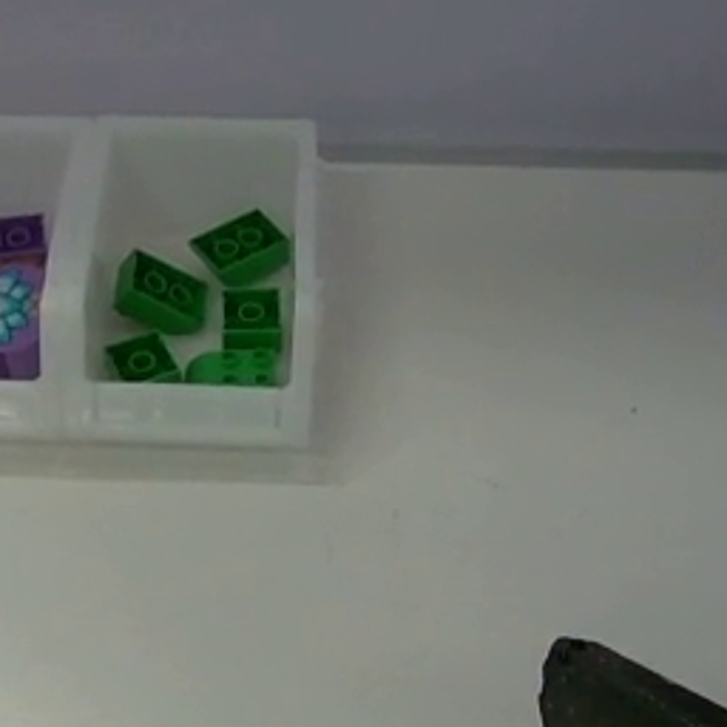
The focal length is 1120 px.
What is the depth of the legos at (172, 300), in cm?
61.2
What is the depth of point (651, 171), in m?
0.681
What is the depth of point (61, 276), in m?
0.540
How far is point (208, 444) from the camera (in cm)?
54.9
